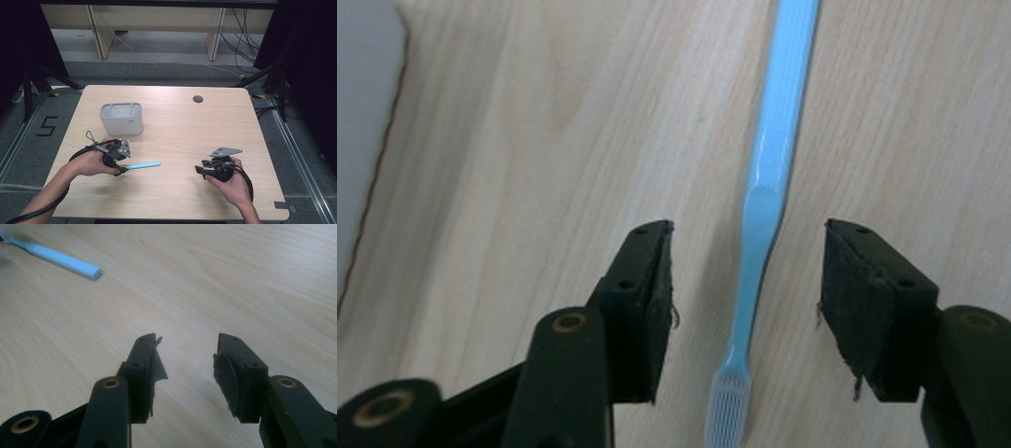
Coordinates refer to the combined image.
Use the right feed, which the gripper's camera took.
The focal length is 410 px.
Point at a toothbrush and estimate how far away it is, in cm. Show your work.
Pixel: (766, 202)
Endpoints: (743, 218), (777, 224)
Size in pixels = √((777 − 743)² + (224 − 218)²) = 35 px
Physical size ≈ 1.2 cm
Depth = focal length × physical size ÷ size in pixels = 410 × 1.2 ÷ 35 = 14.1 cm
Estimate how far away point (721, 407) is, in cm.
13.3
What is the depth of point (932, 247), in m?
0.127
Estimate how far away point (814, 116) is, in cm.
13.5
